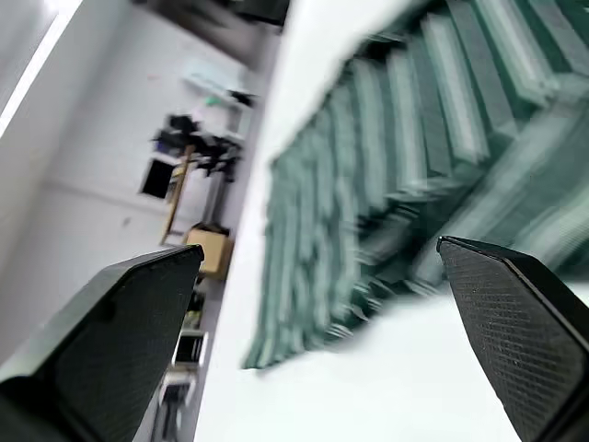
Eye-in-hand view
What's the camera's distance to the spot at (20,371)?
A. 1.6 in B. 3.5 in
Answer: A.
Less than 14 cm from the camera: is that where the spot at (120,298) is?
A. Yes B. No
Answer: A.
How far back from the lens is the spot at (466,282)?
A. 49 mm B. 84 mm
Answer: B.
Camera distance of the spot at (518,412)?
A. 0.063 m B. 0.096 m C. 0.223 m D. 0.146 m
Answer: A.
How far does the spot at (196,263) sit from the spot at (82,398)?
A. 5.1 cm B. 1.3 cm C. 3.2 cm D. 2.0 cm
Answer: A.
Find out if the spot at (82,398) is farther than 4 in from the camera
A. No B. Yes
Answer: A.
